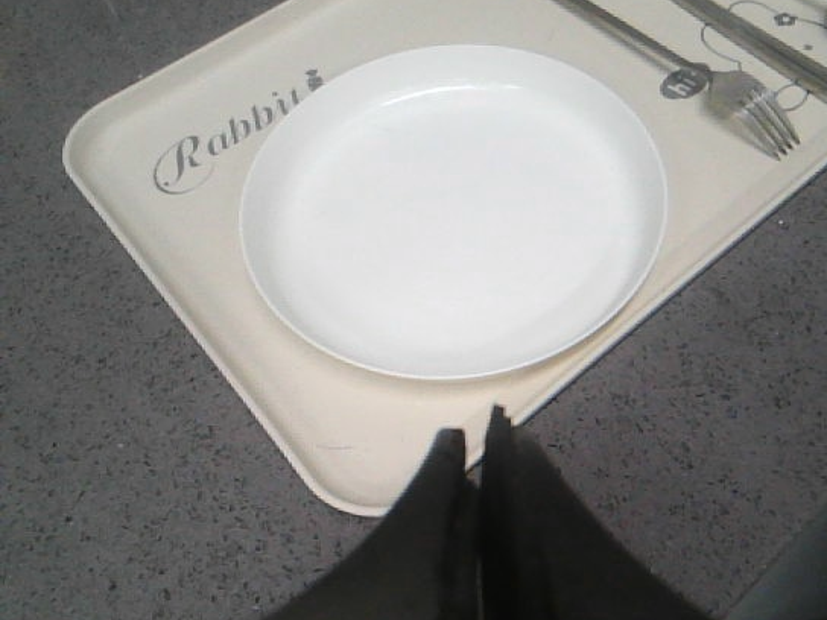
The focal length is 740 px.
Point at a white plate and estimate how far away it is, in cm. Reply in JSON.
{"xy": [453, 208], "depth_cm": 34.1}
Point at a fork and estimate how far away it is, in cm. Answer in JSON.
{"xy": [738, 94], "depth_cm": 34.9}
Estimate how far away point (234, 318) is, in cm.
31.8
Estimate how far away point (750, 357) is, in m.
0.299
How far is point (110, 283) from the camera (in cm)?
33.4
